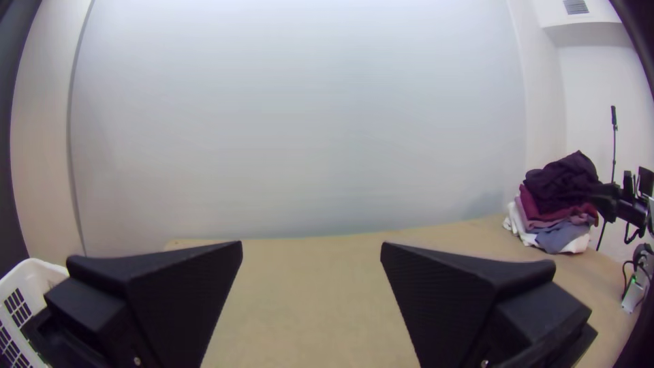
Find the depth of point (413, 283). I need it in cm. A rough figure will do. 8 centimetres
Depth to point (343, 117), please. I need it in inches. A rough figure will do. 23 inches
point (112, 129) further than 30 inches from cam No
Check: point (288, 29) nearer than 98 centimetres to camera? Yes
